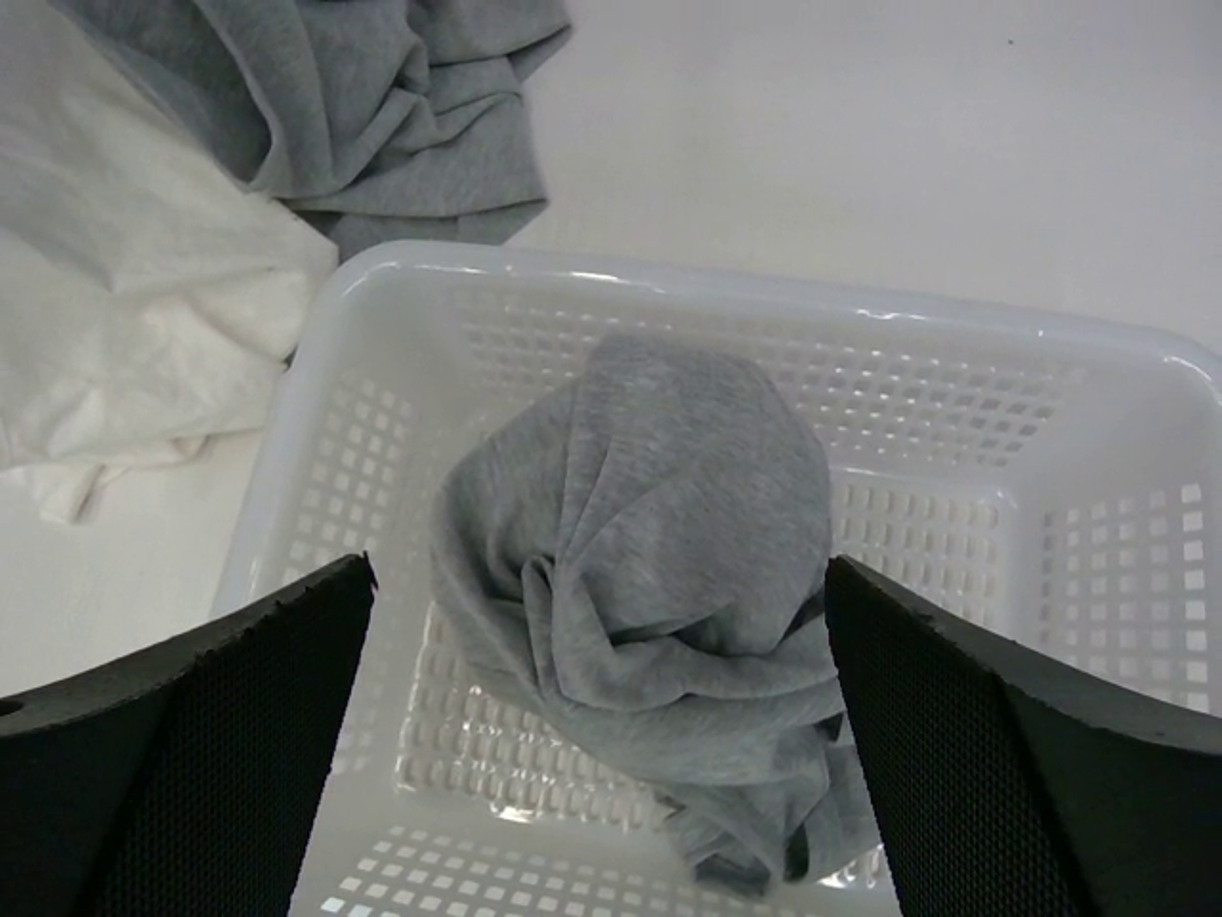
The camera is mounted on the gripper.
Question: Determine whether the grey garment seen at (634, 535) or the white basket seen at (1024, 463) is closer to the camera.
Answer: the grey garment

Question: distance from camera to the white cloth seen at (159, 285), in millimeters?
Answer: About 346 millimeters from the camera.

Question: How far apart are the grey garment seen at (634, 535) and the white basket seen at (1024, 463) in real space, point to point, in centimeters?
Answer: 20.2 centimeters

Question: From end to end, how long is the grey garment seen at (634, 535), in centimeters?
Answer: I'd say 20.5 centimeters.

